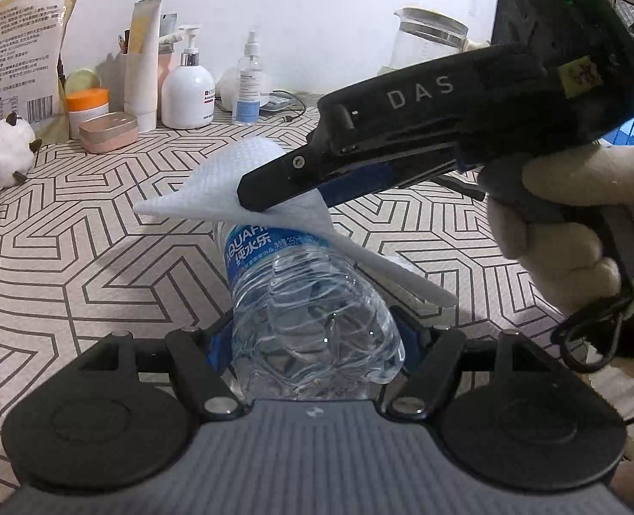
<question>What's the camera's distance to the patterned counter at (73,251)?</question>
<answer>Roughly 17.7 centimetres from the viewpoint.</answer>
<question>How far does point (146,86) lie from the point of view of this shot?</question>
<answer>Approximately 32.7 centimetres.</answer>
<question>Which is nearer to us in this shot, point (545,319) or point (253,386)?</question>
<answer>Point (253,386) is in front.</answer>
